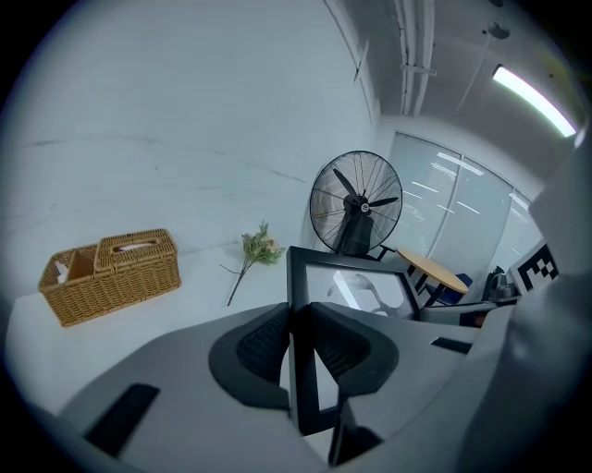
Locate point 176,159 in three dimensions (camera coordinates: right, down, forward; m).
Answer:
(-0.298, -0.190, 0.255)

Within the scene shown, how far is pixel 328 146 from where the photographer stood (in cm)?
79.9

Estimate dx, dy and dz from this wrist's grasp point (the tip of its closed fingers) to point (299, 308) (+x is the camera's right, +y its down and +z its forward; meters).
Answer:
(-0.006, 0.008, 0.001)

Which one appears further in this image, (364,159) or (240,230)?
(364,159)

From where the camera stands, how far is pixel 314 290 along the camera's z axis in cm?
12.8

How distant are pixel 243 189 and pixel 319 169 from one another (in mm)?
556

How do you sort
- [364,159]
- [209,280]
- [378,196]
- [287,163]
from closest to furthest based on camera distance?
[209,280] → [287,163] → [364,159] → [378,196]

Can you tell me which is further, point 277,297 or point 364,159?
point 364,159

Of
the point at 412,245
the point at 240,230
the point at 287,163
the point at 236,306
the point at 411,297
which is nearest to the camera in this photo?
the point at 411,297

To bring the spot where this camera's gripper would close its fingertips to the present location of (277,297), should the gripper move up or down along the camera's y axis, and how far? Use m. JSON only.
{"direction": "down", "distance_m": 0.104}

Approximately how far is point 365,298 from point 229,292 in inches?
11.72

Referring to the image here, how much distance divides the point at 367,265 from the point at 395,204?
1083mm

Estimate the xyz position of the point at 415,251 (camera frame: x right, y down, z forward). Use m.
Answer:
(1.754, 0.233, 1.683)

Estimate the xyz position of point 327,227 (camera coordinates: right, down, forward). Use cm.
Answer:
(22.7, -6.0, 99.8)

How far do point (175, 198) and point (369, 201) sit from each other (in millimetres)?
1102

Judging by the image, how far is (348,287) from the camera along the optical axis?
0.452ft

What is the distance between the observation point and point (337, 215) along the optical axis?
3.213 ft

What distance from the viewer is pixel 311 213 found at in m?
0.92

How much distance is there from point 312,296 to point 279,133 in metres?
0.58

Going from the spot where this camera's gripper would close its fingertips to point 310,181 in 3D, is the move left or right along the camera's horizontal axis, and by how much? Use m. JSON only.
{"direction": "right", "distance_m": 0.073}

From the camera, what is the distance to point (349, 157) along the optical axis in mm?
811

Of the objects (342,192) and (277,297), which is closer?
(277,297)

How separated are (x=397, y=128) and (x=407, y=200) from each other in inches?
43.55

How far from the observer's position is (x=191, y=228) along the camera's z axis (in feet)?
1.19

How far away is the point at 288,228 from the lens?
809mm

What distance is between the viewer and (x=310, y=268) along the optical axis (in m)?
0.14

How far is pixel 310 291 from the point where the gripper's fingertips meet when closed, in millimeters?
17
